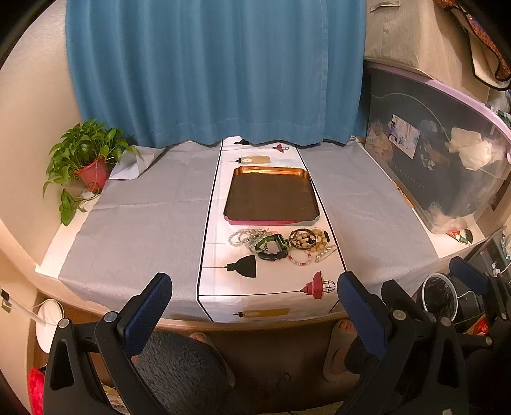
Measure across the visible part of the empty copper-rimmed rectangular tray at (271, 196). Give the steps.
True span ≈ 26.5 cm
Edges: (227, 195), (315, 196)
Span in pixels = √((315 - 227)² + (196 - 195)²) = 88 px
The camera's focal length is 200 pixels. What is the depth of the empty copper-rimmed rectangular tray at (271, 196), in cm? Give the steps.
Depth = focal length · true span / span in pixels = 200 · 26.5 / 88 = 60.2 cm
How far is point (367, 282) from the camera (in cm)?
37.3
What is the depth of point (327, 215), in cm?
51.9
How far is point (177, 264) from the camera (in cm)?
42.4
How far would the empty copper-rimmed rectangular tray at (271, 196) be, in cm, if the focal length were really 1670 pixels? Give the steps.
Depth = focal length · true span / span in pixels = 1670 · 26.5 / 88 = 502.9 cm
